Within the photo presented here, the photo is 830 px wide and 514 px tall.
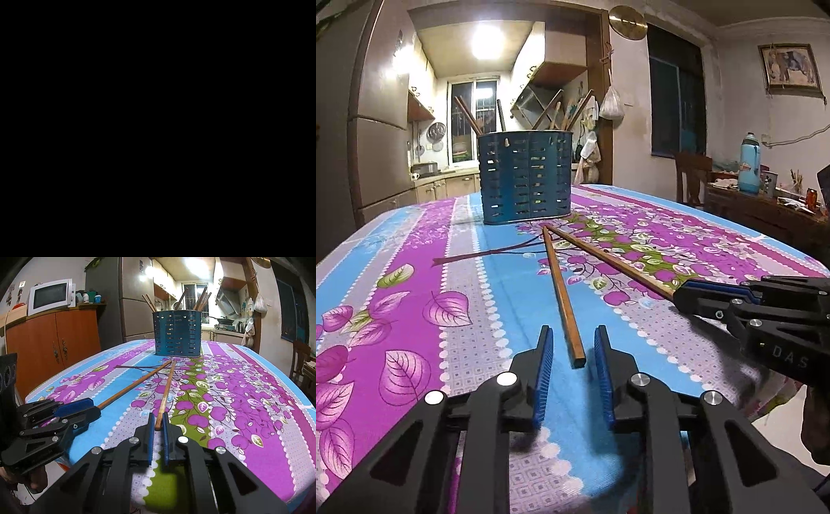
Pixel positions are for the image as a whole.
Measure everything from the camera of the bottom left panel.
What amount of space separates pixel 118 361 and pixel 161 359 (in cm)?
13.1

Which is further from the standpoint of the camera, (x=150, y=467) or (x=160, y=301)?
(x=160, y=301)

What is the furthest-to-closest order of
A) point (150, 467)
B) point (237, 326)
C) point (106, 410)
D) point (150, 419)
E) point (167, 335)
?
point (237, 326)
point (167, 335)
point (106, 410)
point (150, 419)
point (150, 467)

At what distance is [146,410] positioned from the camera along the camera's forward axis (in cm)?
14.9

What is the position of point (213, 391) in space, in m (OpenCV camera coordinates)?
(0.085, 0.006, 0.175)

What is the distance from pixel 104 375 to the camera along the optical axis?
0.262 metres

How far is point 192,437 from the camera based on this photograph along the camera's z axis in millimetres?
108

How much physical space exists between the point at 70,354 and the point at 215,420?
0.975 metres

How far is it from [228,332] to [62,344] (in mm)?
1860

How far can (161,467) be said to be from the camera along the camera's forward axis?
8.3 cm

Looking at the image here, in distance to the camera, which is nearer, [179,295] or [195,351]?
[195,351]

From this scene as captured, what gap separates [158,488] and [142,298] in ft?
4.381

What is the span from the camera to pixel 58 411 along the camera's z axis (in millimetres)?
112

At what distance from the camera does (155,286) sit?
5.334 ft

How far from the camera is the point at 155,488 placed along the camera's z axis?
66 millimetres

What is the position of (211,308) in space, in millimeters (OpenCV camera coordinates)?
(1525, -2293, 2703)

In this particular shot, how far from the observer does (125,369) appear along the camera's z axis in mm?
280
